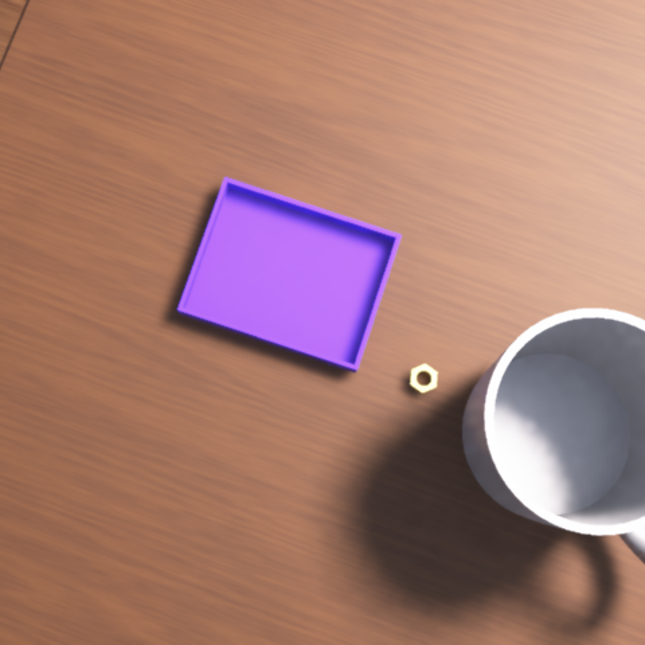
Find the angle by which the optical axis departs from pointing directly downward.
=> approx. 10 degrees
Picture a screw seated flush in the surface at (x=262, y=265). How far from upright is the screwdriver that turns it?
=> approx. 0 degrees
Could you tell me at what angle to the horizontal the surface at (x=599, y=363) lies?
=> approx. 85 degrees
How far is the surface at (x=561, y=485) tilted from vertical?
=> approx. 90 degrees
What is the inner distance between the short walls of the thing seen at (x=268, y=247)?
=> approx. 6.9 centimetres
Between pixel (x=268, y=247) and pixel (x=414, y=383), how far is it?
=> approx. 7.8 centimetres
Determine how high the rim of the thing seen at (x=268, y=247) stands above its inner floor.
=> approx. 0.8 centimetres
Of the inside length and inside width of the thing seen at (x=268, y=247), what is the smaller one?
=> approx. 5.2 centimetres
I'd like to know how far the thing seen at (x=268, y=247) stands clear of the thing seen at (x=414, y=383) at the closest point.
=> approx. 2.0 centimetres
